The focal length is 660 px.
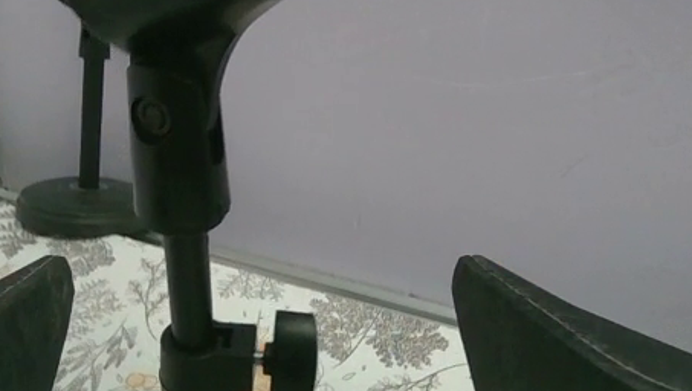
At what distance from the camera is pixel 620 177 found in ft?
1.427

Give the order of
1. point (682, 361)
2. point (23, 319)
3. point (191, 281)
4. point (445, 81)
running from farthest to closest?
point (445, 81)
point (191, 281)
point (23, 319)
point (682, 361)

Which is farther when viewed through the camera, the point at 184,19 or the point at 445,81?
the point at 445,81

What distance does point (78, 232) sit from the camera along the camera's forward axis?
47.8 cm

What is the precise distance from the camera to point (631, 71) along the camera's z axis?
0.405 m

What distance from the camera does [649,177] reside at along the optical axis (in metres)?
0.430

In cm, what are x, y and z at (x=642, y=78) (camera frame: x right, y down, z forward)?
(17.3, -6.9, 40.5)

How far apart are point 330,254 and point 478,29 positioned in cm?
20.6

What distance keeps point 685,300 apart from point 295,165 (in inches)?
11.02

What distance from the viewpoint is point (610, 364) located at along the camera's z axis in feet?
0.290

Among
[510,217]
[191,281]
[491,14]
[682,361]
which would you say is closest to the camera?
[682,361]

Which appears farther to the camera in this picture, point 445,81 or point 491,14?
point 445,81

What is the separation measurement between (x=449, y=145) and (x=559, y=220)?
3.49 inches

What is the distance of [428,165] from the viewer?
47.0 cm

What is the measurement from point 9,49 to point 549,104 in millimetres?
437

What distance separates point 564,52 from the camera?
0.411 m

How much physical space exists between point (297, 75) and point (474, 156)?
13.6 centimetres

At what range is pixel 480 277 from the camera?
0.448ft

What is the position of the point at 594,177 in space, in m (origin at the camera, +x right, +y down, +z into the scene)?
(0.158, -0.012, 0.440)

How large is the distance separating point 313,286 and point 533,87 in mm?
194

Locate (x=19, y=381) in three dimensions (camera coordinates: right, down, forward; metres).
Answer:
(-0.058, 0.033, 0.112)

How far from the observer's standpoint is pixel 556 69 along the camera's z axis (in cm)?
41.6
